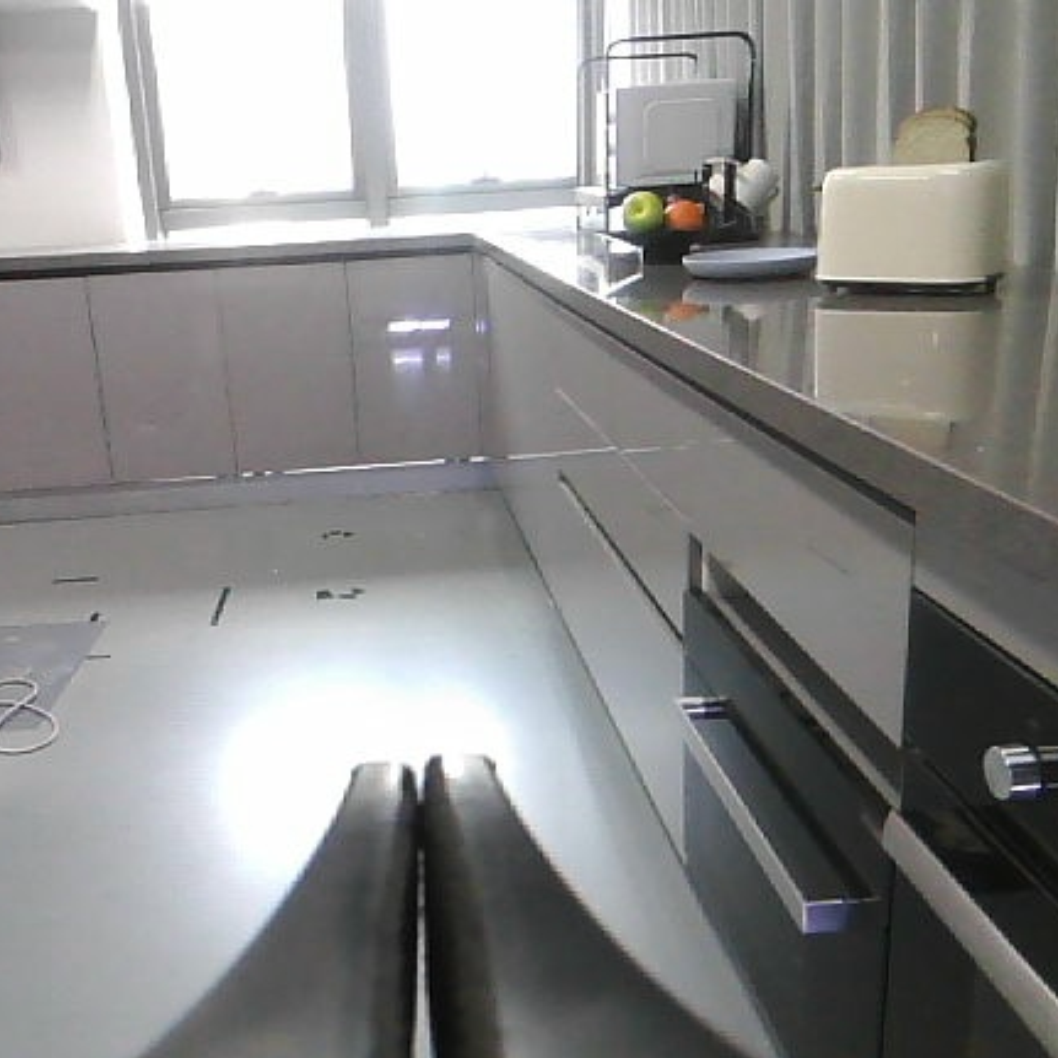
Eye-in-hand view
- How broad is the toaster at x=916, y=227?
A) 0.10 m
B) 0.21 m
C) 0.31 m
D) 0.15 m
- D) 0.15 m
- Between the oven knob at x=1019, y=772 and the apple at x=644, y=209, which is nearer the lens?
A) the apple
B) the oven knob
- B) the oven knob
